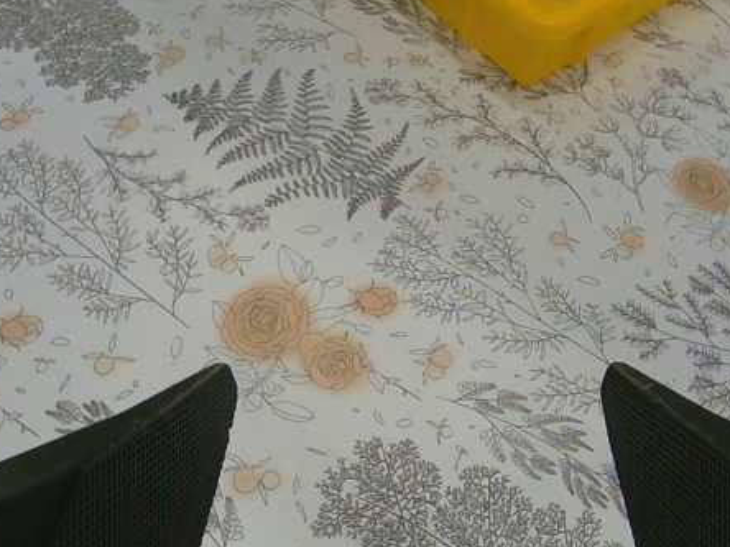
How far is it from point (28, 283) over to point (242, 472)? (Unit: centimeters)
14.8 centimeters.
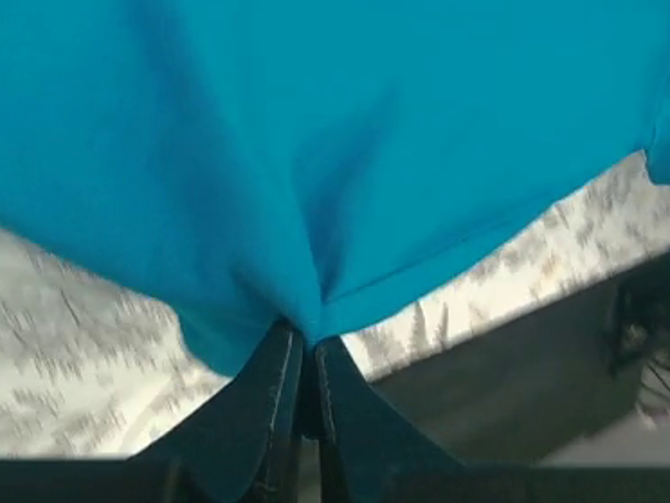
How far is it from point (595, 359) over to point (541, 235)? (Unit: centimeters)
13.0 centimeters.
